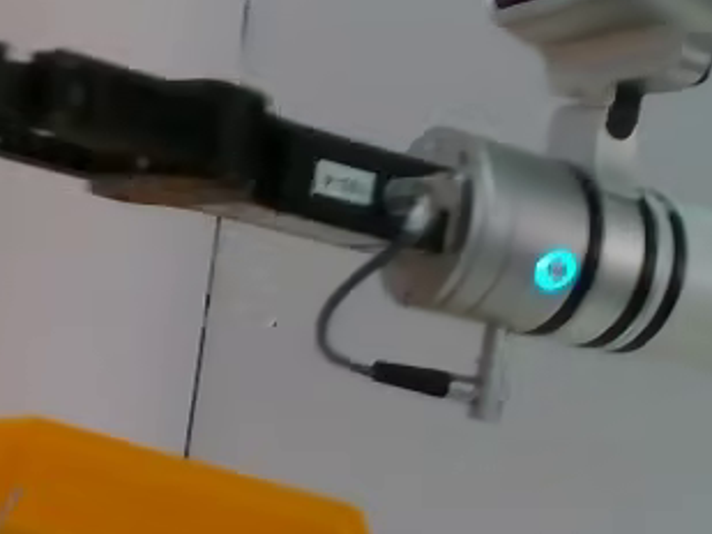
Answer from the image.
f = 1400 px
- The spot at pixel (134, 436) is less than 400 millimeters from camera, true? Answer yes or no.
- no
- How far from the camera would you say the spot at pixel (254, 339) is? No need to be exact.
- It's roughly 92 centimeters from the lens.
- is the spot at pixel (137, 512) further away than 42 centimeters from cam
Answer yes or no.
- yes
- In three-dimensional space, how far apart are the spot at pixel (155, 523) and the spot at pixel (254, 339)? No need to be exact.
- Around 34 centimeters.
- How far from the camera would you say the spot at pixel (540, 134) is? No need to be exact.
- Depth: 85 centimeters.
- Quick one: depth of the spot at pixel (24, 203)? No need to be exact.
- Close to 73 centimeters.
